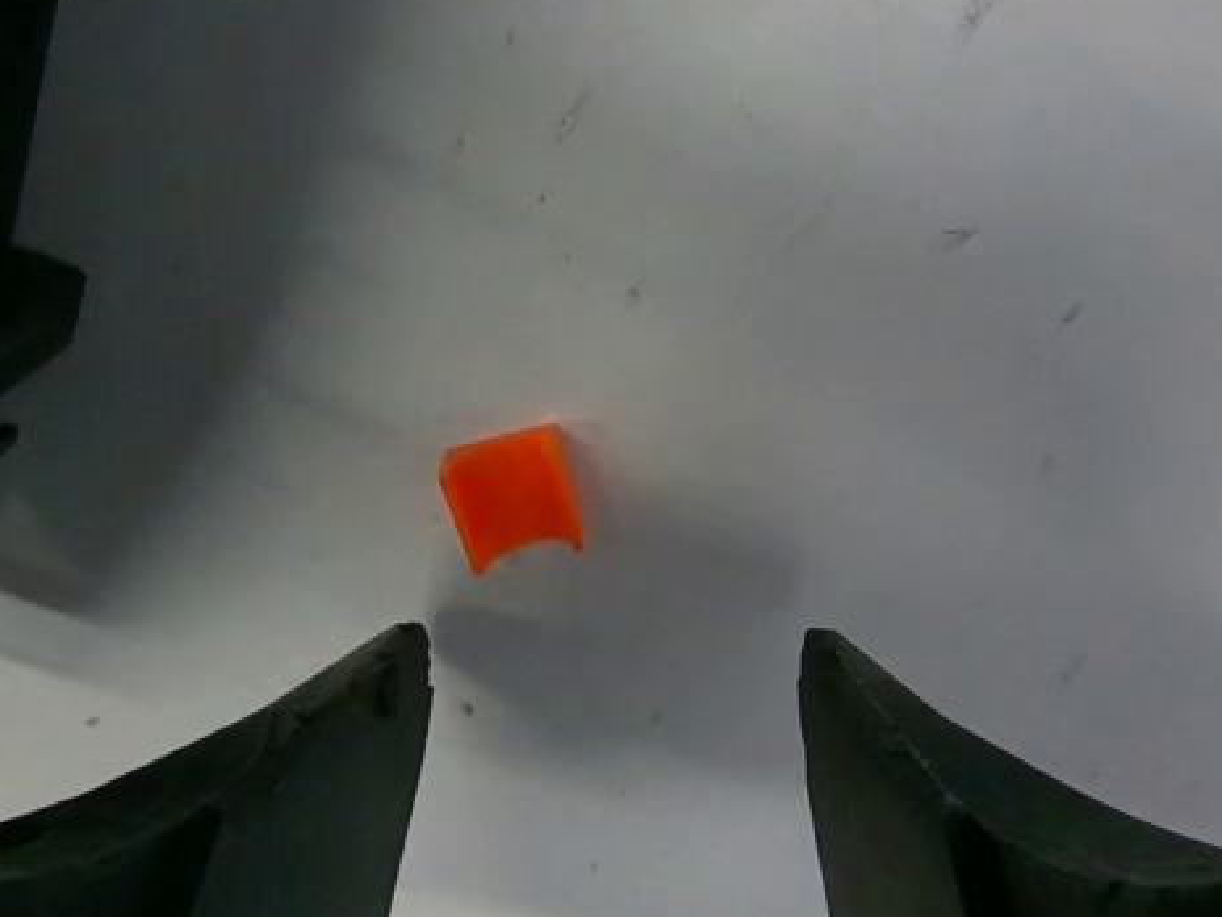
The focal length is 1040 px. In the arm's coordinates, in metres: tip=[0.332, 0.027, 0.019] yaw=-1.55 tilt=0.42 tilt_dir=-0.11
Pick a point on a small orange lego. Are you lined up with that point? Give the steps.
Small orange lego: pixel (513, 495)
Going straight down, the gripper lands at: (607, 621)
Gap right in the picture ~ -0.013 m
Gap up in the picture ~ 0.023 m
Picture right, in the arm's axes = (cos(yaw), sin(yaw)) = (cos(-1.55), sin(-1.55)) = (0.021, -1.000)
Picture up, in the arm's axes = (-sin(yaw), cos(yaw)) = (1.000, 0.021)
Move = gap right * picture right + gap up * picture up = -0.013 * (0.021, -1.000) + 0.023 * (1.000, 0.021) = (0.023, 0.013) m
New position = tip + move = (0.332, 0.027) + (0.023, 0.013) = (0.355, 0.040) m
Distance to move = sqrt(0.023**2 + 0.013**2) = 0.026 m
Lined up (within 0.02 m)? 0.026 >= 0.02, so no
